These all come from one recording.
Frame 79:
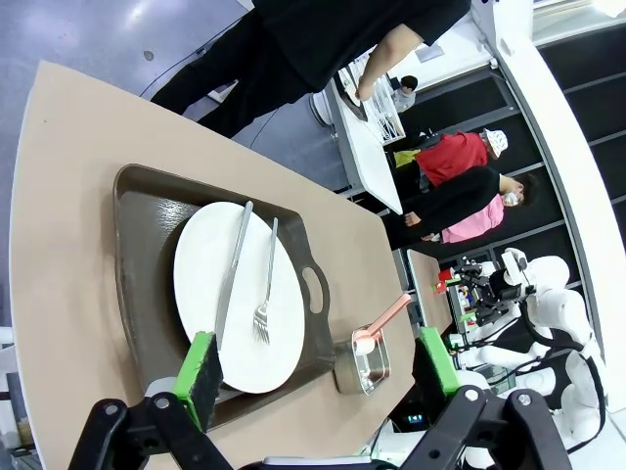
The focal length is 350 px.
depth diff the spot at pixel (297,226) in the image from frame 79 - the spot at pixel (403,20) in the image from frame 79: -245 millimetres
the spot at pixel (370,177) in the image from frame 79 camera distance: 1374 millimetres
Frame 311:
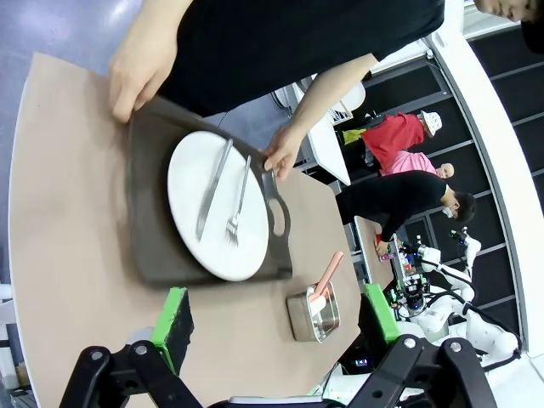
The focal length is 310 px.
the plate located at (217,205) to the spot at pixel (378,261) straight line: 2173 millimetres
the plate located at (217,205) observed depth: 510 millimetres
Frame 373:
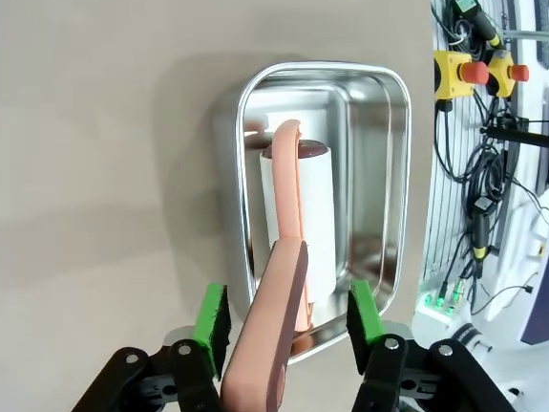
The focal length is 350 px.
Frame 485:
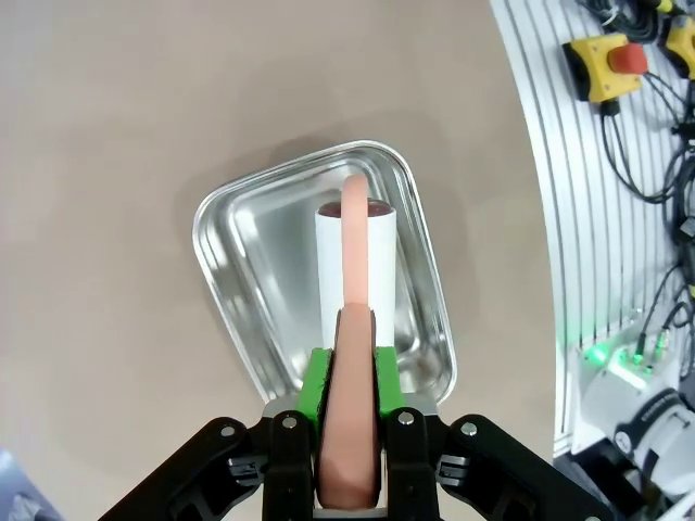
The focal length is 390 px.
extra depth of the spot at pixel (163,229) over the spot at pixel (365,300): 83 millimetres
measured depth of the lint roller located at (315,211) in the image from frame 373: 202 millimetres
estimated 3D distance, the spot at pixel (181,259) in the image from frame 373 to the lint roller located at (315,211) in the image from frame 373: 92 millimetres
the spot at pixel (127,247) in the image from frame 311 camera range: 344 millimetres
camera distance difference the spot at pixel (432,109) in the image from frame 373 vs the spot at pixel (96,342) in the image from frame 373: 118 millimetres
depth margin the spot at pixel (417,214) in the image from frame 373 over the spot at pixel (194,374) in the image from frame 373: 257 millimetres
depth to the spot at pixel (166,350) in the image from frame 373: 106 millimetres
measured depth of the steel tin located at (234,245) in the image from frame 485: 265 millimetres
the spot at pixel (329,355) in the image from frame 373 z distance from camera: 332 millimetres
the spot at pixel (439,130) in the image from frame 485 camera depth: 262 millimetres
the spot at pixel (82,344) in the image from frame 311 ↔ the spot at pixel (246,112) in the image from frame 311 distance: 2623 millimetres
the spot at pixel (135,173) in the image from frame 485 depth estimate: 240 millimetres
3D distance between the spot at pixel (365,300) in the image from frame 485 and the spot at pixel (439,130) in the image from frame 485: 154 millimetres
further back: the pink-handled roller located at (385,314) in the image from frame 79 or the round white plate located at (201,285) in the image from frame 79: the pink-handled roller
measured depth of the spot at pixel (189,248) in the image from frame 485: 261 millimetres
